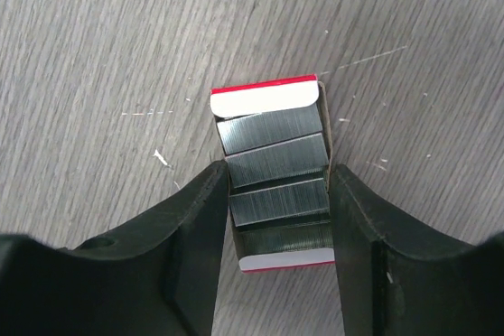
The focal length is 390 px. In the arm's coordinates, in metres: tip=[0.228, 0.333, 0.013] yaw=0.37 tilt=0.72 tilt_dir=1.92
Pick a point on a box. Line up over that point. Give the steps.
Box: pixel (272, 118)
Where the gripper would land: (277, 171)
Error right in the image ≈ -0.001 m
Error up in the image ≈ 0.022 m
Image right, in the arm's axes = (cos(yaw), sin(yaw)) = (cos(0.37), sin(0.37)) = (0.932, 0.362)
Image up, in the arm's axes = (-sin(yaw), cos(yaw)) = (-0.362, 0.932)
Move = error right × image right + error up × image up = -0.001 × (0.932, 0.362) + 0.022 × (-0.362, 0.932) = (-0.009, 0.020) m
Goal = tip + move = (0.228, 0.333) + (-0.009, 0.020) = (0.219, 0.353) m
Distance to move = √((-0.009)² + 0.020²) = 0.022 m
Lined up before moving (within 0.02 m)? 0.022 ≥ 0.02, so no
